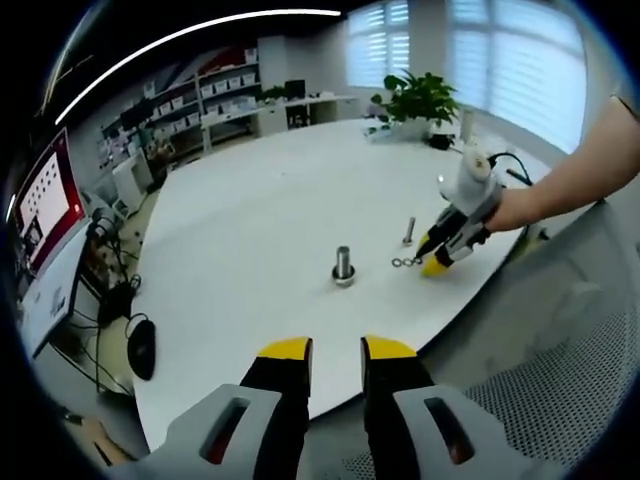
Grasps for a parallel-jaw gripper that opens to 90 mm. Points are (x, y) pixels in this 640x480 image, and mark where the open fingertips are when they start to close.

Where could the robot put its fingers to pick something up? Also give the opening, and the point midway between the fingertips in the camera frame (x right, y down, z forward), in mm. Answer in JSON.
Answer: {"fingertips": [[326, 269], [361, 262]], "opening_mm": 52, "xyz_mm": [17, 32, 309]}

